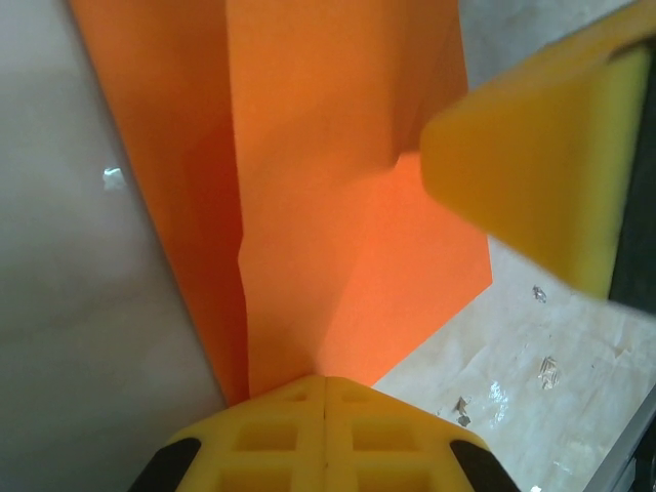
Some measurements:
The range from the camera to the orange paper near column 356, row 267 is 9.7 cm.
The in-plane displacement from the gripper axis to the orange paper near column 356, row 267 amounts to 0.7 cm right and 2.5 cm up.
